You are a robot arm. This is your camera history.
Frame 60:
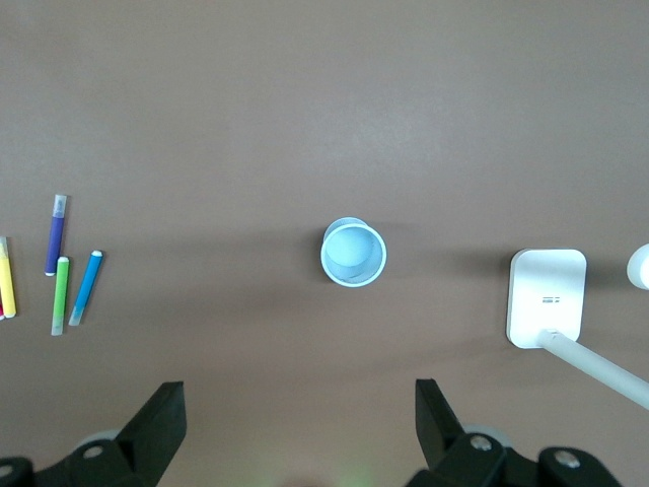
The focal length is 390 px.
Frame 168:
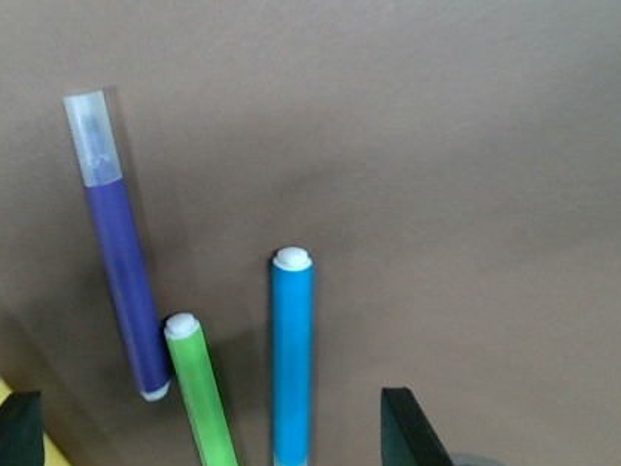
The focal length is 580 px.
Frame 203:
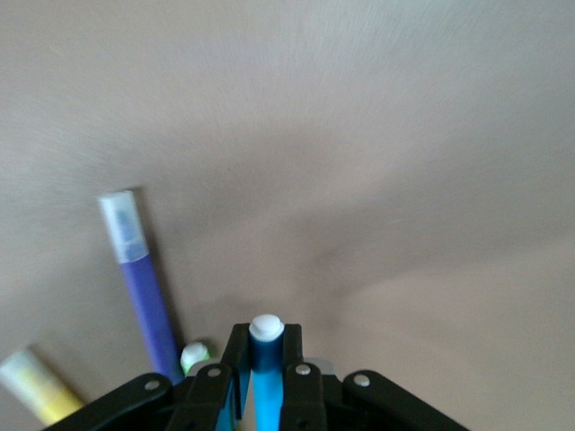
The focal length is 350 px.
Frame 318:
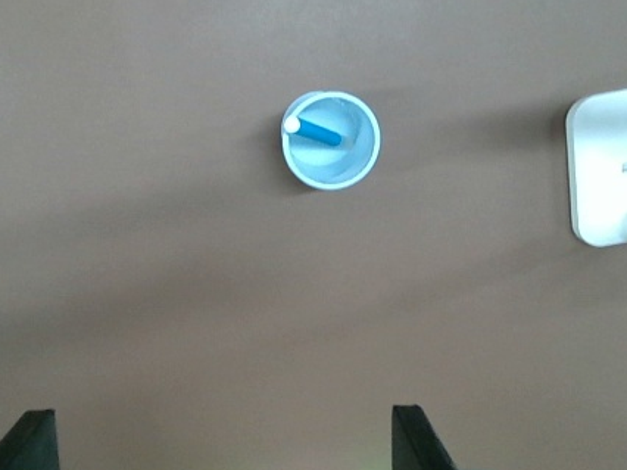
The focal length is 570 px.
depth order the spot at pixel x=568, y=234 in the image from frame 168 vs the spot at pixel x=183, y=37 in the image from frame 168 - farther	The spot at pixel x=568, y=234 in the image from frame 168
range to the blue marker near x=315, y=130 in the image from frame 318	59 cm
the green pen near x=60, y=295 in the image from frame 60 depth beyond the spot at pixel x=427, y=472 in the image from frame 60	54 cm
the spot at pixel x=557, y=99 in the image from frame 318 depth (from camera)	63 cm
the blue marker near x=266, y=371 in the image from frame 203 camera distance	14 cm
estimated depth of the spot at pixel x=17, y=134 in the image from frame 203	17 cm
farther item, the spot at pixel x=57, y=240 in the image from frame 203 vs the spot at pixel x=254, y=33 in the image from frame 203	The spot at pixel x=57, y=240 in the image from frame 203
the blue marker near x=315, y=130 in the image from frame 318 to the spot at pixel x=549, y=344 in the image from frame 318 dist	38 cm
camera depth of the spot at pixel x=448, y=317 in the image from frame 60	66 cm
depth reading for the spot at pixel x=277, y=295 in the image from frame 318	66 cm
